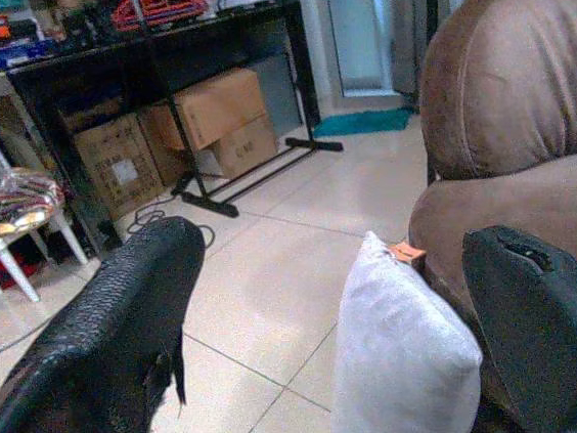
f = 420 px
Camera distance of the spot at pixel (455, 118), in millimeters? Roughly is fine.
651
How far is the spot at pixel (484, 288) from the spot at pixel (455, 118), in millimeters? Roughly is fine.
625
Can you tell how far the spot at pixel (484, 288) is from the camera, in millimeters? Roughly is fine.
94
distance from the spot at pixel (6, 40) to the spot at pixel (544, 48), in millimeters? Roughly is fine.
1763
